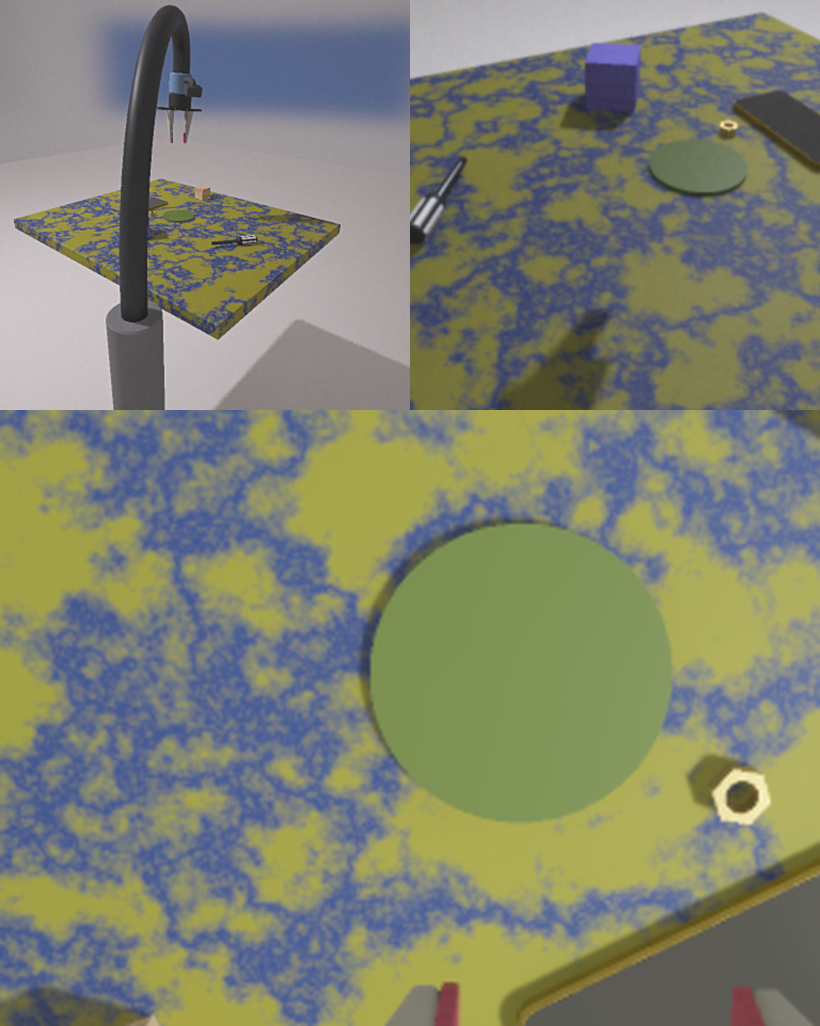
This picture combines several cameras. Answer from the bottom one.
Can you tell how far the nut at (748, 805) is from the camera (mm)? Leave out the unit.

338

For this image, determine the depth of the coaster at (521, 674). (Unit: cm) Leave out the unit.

33

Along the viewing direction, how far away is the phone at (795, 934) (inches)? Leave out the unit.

13

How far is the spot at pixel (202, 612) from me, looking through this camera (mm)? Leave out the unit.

338

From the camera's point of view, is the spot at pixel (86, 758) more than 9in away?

yep

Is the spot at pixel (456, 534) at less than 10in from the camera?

nope

